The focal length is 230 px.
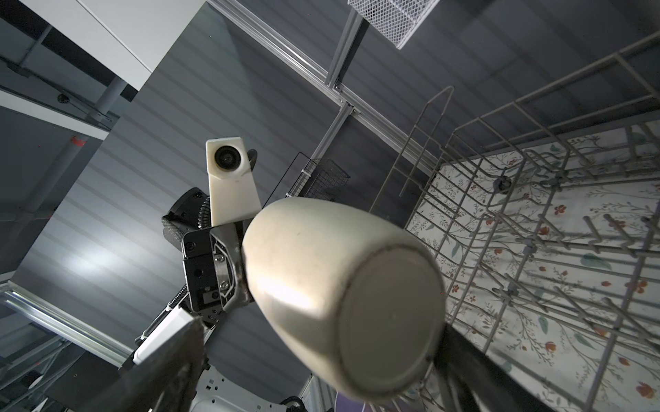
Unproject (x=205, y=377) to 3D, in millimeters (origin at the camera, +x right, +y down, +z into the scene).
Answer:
(-214, 316, 440)

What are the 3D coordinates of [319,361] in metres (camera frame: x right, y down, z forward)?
(0.001, 0.047, 0.073)

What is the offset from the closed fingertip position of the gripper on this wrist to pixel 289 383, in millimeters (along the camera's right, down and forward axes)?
(-97, 531, 690)

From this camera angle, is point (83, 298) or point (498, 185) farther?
point (83, 298)

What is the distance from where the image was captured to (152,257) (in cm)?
71.9

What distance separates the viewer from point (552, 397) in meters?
0.270

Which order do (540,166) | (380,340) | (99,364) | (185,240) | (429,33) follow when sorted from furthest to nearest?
(99,364) > (429,33) > (540,166) > (185,240) > (380,340)

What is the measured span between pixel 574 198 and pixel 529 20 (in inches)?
10.54

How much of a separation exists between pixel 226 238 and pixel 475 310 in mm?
449

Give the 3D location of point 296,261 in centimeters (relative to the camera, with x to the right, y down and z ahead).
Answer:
(-0.8, 2.1, 8.6)

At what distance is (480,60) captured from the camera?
0.444 meters

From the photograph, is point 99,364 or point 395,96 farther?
point 99,364

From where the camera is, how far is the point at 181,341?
0.255 ft

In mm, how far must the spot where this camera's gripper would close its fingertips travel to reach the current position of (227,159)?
162

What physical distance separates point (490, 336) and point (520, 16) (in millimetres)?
453

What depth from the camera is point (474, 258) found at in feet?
1.546

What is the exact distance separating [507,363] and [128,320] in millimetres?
940

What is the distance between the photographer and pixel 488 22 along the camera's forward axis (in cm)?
38.5

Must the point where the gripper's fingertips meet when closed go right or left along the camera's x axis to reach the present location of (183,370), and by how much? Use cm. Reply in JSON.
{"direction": "left", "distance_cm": 4.3}

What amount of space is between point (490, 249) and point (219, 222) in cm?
49.3

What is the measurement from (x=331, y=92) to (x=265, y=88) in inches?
8.70

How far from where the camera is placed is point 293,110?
2.568 feet

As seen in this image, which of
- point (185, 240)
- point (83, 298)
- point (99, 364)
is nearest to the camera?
point (185, 240)

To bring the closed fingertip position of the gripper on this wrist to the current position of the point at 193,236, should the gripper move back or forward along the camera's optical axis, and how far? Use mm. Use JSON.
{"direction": "forward", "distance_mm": 103}

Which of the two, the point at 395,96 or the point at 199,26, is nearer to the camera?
the point at 395,96

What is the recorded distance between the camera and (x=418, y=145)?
0.819m

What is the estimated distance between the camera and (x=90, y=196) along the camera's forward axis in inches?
27.31
